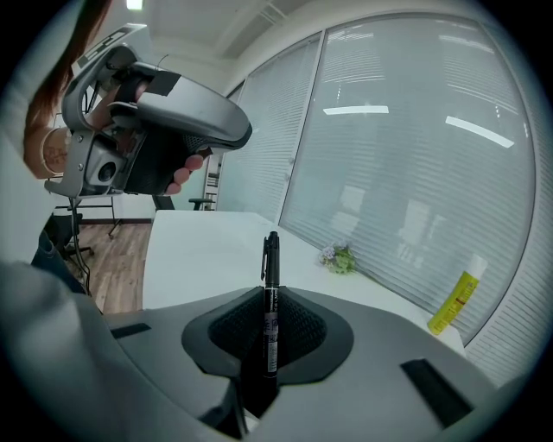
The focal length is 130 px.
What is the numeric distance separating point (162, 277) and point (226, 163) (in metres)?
1.40

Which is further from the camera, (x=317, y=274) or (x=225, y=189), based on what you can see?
(x=225, y=189)

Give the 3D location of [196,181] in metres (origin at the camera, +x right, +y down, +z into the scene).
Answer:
(-1.359, -0.679, 1.991)

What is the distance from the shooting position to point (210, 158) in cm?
200.4

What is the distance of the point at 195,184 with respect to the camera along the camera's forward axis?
6.553 ft

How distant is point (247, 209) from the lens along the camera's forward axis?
101.7 centimetres

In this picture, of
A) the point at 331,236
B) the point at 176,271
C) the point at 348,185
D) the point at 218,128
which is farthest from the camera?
the point at 331,236

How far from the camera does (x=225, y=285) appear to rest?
0.844ft

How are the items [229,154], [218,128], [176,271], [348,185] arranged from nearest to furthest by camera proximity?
[218,128] → [176,271] → [348,185] → [229,154]

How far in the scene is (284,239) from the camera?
588 mm

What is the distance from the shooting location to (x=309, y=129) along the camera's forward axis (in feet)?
1.98

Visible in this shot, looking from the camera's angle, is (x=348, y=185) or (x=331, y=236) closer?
(x=348, y=185)

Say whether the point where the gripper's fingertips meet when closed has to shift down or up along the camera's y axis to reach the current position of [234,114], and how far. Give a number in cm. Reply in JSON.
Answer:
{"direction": "up", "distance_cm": 12.2}

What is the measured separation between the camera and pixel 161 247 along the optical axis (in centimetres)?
29.7

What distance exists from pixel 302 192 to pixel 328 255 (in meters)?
0.36

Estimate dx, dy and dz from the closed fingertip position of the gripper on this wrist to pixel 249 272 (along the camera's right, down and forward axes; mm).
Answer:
(-62, 78, 213)

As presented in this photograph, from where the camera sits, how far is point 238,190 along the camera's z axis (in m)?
1.13

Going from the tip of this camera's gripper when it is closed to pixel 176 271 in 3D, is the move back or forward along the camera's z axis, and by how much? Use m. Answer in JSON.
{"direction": "forward", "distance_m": 0.138}

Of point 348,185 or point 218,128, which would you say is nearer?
point 218,128

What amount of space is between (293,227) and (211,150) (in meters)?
0.62

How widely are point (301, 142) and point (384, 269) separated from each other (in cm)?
70.3

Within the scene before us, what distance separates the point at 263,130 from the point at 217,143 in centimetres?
101.4

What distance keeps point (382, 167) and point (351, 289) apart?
0.44 metres

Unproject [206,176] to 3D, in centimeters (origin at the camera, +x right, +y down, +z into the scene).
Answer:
(-121.0, -78.7, 207.5)

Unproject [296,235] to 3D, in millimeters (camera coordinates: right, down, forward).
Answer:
(108, 73, 676)

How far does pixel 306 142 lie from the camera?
622 mm

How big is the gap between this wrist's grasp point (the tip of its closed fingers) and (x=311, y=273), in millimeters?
314
